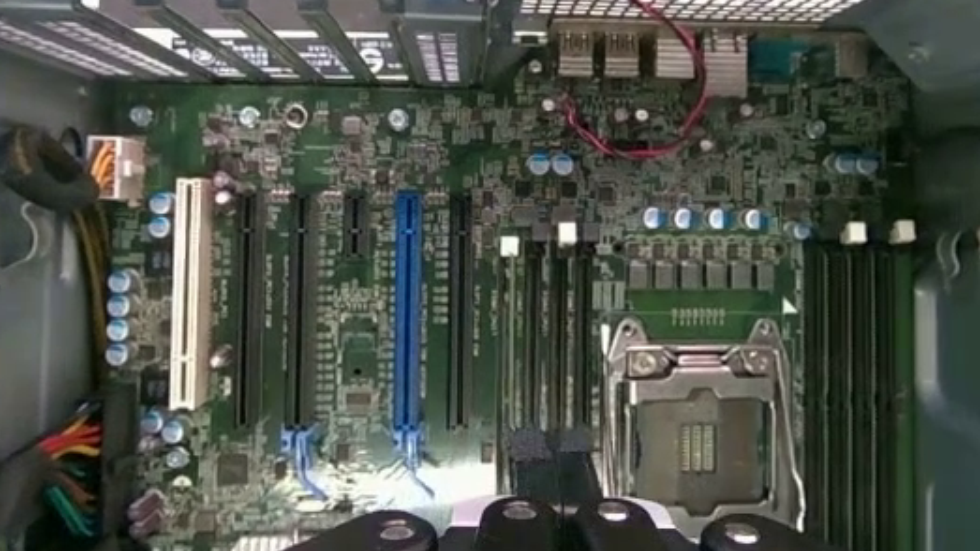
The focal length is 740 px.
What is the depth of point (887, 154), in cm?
30.8
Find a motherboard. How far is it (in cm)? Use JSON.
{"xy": [379, 282], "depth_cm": 29.2}
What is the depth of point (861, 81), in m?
0.309
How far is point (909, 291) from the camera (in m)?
0.304
